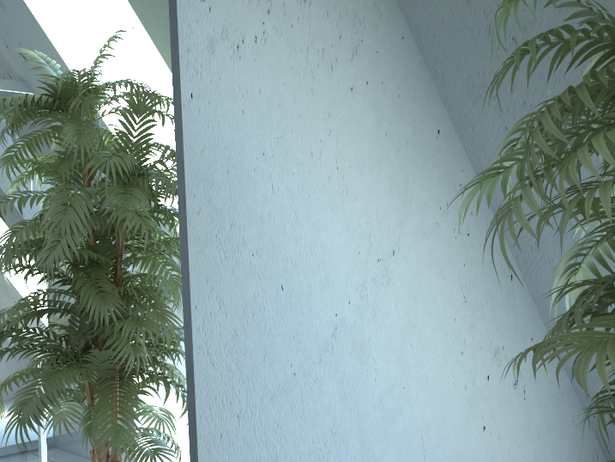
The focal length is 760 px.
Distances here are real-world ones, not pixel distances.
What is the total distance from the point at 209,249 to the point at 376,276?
603mm

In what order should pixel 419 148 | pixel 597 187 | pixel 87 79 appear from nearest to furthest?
pixel 597 187, pixel 87 79, pixel 419 148

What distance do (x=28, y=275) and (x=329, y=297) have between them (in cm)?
85

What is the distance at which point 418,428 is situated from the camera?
2293mm

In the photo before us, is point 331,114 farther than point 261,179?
Yes

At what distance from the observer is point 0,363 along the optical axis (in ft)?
4.66

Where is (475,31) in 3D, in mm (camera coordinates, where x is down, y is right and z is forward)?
(-577, 485, 2254)

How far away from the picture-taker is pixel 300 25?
2.04 meters

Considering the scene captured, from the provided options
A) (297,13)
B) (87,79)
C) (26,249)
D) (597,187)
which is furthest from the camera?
(297,13)

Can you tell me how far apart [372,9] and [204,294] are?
1.03 m

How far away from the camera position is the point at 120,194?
1632mm

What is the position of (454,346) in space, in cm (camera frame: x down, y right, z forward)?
(37, 47, 245)

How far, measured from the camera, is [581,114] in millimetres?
1506

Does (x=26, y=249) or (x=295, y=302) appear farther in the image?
(x=295, y=302)

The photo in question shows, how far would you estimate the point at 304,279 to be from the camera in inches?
78.3

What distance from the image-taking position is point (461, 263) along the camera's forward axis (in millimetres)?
2502

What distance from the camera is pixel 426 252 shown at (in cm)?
237

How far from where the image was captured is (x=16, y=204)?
146 centimetres

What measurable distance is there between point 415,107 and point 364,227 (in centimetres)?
45

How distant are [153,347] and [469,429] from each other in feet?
4.09

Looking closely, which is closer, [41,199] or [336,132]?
[41,199]

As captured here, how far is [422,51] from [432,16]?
12cm

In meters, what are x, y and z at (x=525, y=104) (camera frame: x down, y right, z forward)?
(-0.38, 0.65, 2.32)
